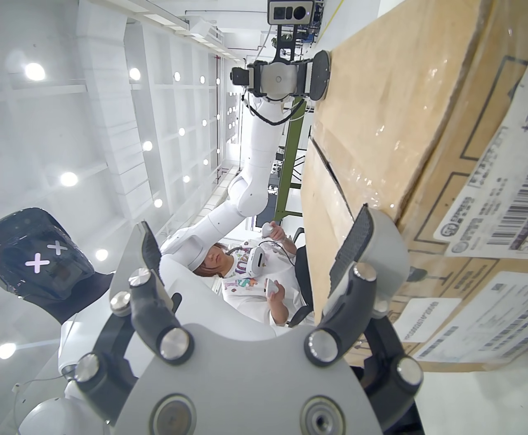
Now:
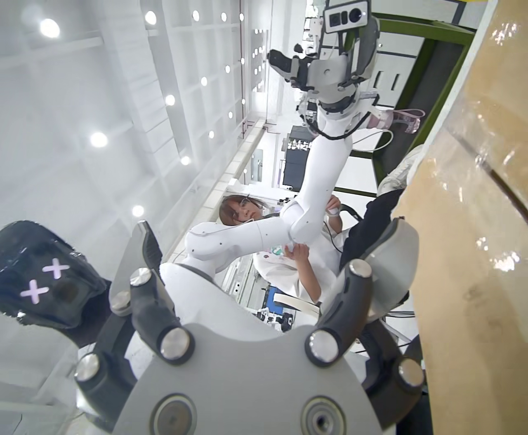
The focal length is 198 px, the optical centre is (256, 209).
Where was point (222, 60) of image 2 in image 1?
[199, 115]
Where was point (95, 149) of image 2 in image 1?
[63, 188]
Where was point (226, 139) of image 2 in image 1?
[200, 183]
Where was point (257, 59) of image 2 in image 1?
[231, 116]
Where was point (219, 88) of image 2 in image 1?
[195, 138]
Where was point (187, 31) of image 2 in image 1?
[169, 88]
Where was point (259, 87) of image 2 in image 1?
[233, 140]
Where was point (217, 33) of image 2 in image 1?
[196, 92]
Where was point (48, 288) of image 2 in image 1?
[48, 262]
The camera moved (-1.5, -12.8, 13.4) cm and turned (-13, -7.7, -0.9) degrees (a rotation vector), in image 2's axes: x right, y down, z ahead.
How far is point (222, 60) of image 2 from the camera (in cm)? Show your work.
Match in image 1: (199, 115)
Lens distortion: small
Corrected for the turn = (199, 115) rotated by (13, 7.7, 0.9) degrees = (223, 56)
Parallax in y = 56 − 60 = -4 px, too small to triangulate
Estimated depth ≈ 527.5 cm
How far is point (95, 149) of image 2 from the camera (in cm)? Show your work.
Match in image 1: (63, 188)
Lens distortion: too large to triangulate
Estimated depth ≈ 317.0 cm
